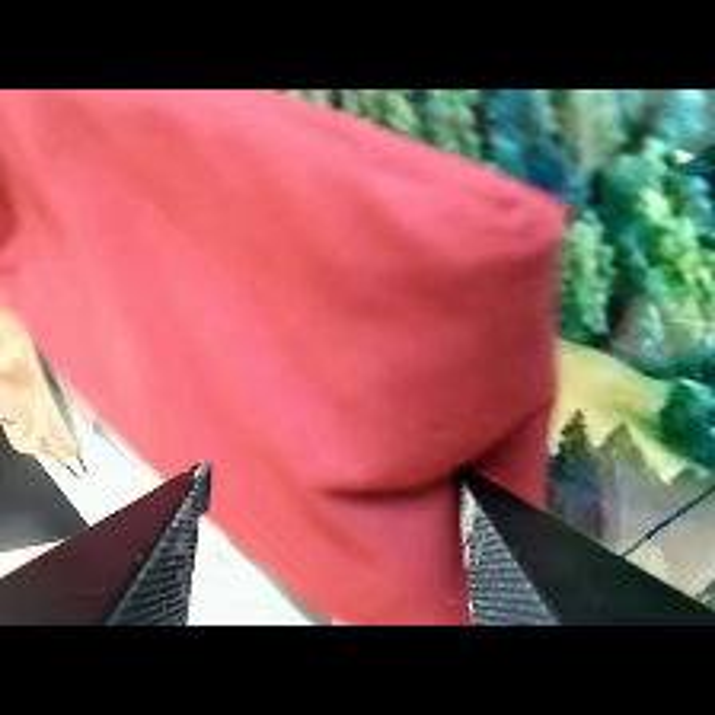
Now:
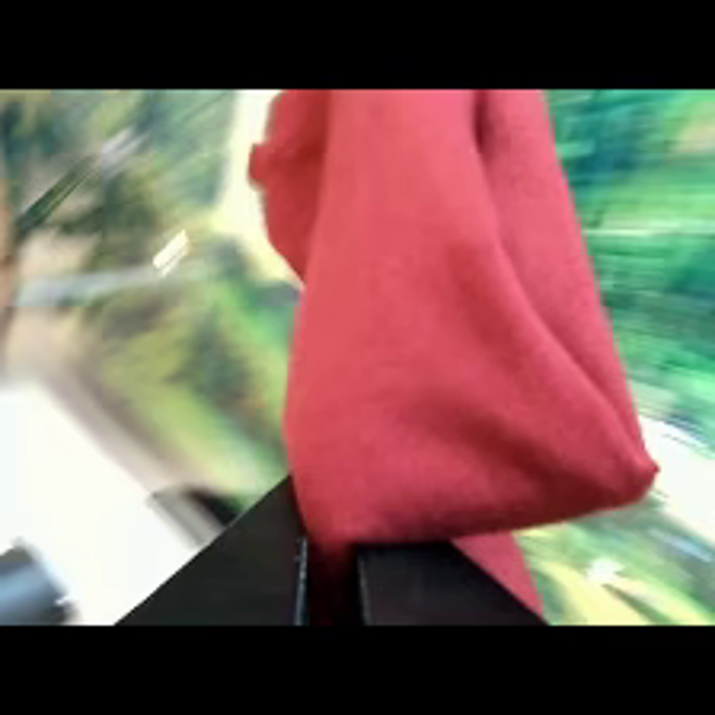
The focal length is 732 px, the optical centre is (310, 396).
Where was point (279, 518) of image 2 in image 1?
on the gripper
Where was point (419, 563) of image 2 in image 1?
on the gripper
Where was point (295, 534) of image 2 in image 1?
on the gripper
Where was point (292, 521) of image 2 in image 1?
on the gripper
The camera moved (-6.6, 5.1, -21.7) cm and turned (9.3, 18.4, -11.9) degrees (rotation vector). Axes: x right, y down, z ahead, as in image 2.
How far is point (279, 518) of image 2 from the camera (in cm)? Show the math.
In image 1: it moves with the camera, so can't triangulate
Depth ≈ 13.0 cm
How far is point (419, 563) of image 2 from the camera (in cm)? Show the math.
In image 1: it moves with the camera, so can't triangulate
Depth ≈ 11.5 cm
